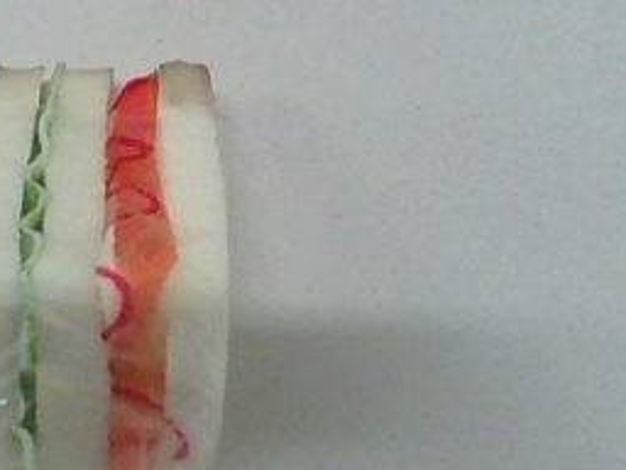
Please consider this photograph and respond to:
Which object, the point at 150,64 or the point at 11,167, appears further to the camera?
the point at 150,64

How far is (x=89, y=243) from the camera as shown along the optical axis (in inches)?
6.01

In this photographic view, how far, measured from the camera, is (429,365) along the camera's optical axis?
247 millimetres

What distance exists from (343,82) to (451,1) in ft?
0.107

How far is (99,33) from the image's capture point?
8.36 inches

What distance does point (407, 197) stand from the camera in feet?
0.789

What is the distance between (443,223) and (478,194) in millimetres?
11

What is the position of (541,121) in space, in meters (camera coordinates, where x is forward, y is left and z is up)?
(0.251, -0.055, 0.027)

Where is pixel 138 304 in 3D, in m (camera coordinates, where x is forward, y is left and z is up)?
(0.147, 0.027, -0.011)

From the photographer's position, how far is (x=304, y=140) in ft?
0.757

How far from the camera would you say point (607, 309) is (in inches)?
10.32

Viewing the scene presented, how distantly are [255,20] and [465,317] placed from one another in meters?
0.090

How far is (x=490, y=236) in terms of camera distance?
24.9cm

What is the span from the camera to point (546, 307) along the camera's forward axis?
256 millimetres

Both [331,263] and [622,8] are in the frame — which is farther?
[622,8]

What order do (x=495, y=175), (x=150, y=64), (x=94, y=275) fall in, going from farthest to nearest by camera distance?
(x=495, y=175)
(x=150, y=64)
(x=94, y=275)

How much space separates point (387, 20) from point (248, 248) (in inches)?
2.47

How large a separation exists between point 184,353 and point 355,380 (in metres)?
0.101

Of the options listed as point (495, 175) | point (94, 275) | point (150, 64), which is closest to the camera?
point (94, 275)

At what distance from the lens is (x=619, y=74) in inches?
10.12

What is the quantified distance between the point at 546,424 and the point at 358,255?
0.229ft

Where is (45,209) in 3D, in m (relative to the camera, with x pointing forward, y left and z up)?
(0.157, 0.045, 0.005)
